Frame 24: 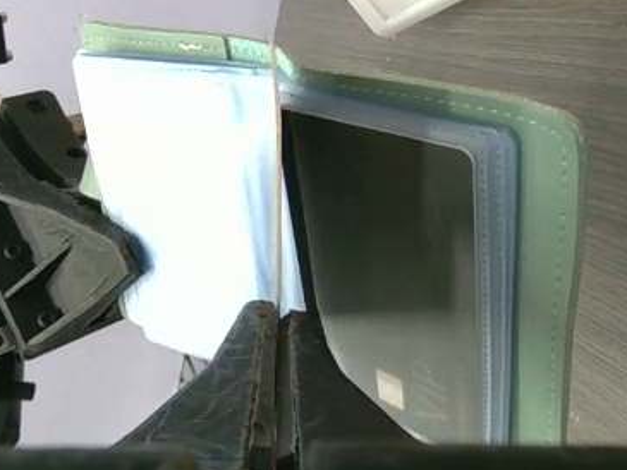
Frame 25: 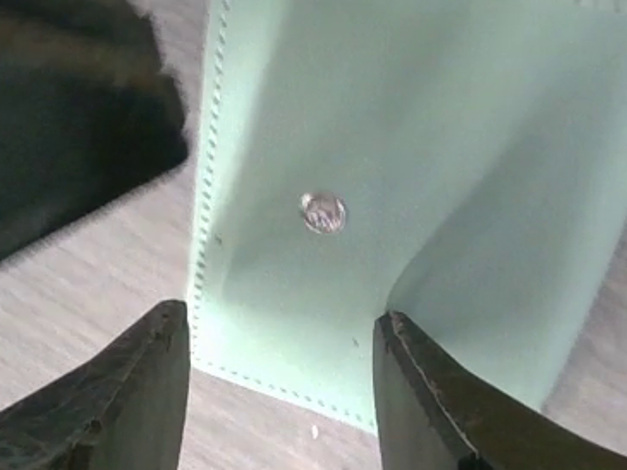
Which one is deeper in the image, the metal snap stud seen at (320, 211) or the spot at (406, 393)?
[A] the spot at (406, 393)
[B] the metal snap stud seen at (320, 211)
B
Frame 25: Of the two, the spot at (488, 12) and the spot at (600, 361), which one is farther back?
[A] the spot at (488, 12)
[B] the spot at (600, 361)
B
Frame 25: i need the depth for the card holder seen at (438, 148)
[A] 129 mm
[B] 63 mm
A
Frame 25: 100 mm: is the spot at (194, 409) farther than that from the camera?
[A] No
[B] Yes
B
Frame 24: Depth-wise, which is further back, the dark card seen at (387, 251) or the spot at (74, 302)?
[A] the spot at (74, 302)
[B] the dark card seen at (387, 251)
A
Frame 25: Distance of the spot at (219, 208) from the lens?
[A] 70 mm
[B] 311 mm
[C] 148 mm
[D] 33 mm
C
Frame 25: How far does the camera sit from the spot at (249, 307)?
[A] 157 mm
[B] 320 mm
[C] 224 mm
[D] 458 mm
A
